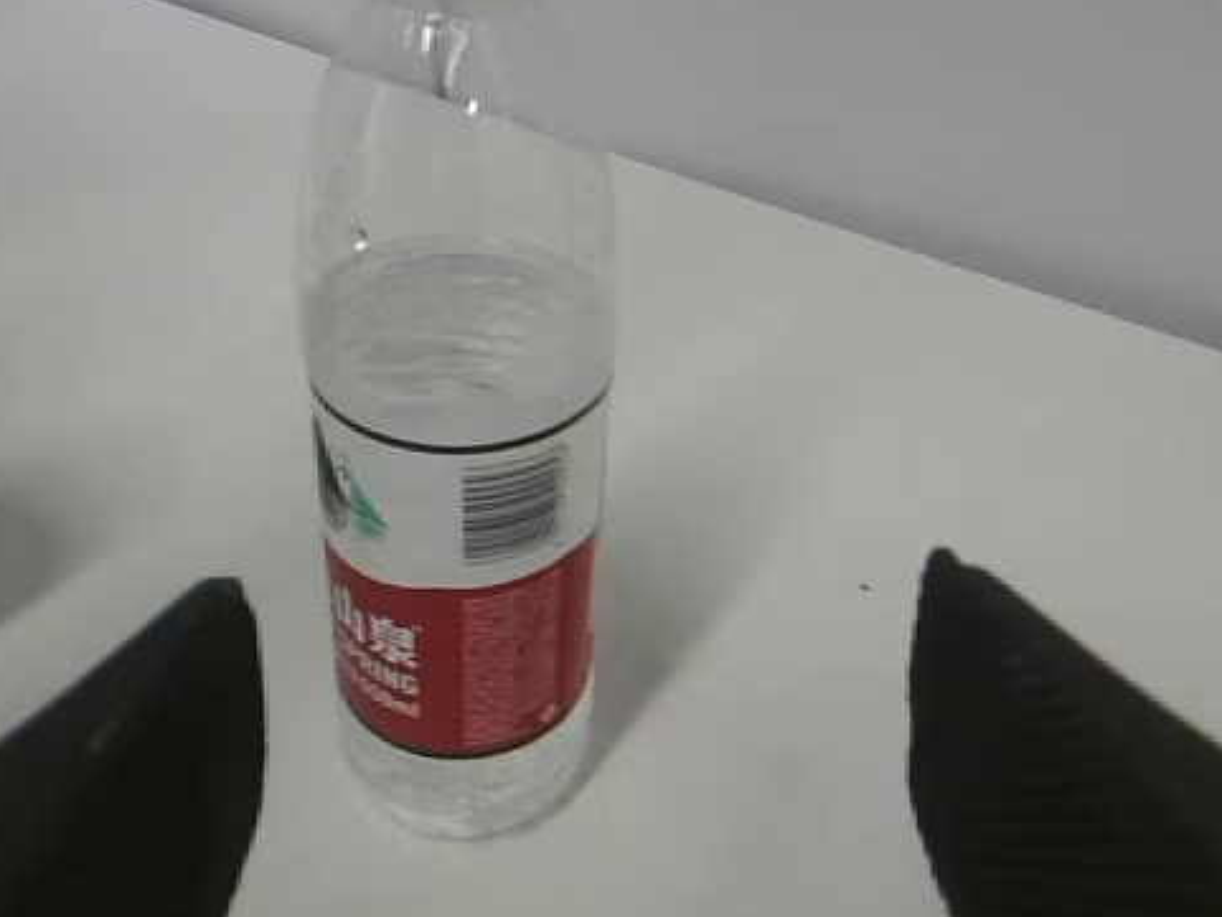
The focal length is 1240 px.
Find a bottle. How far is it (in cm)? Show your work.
Location: (453, 410)
Edge pixels: (301, 335), (614, 328)
Apparent size = sqrt((614 - 301)^2 + (335 - 328)^2) = 313 px
Actual size ≈ 5.8 cm
Depth = focal length * actual size / apparent size = 1240 * 5.8 / 313 = 23.0 cm
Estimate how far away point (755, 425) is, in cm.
44.7
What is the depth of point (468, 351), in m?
0.220
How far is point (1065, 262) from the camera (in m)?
0.542
